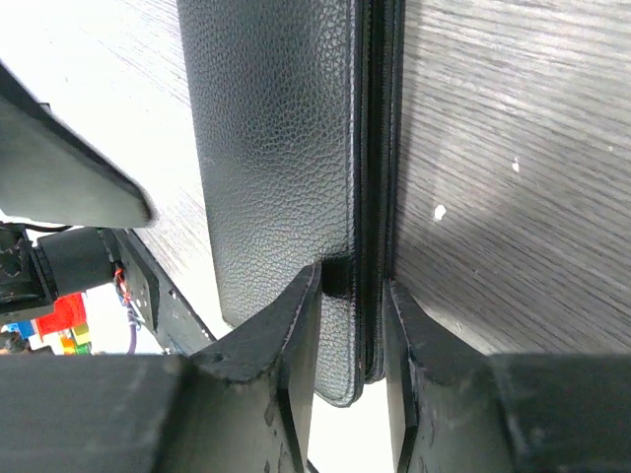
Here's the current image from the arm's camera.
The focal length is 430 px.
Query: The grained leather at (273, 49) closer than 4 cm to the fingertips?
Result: No.
